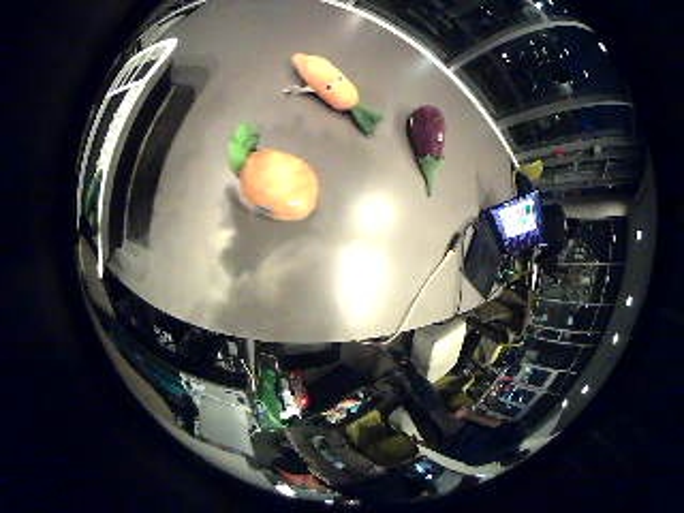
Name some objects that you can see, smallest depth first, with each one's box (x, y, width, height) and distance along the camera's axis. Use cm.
1. orange plush vegetable: [229, 124, 89, 96], 16.3 cm
2. orange plush vegetable: [284, 53, 99, 82], 21.3 cm
3. purple plush eggplant: [408, 105, 39, 92], 29.9 cm

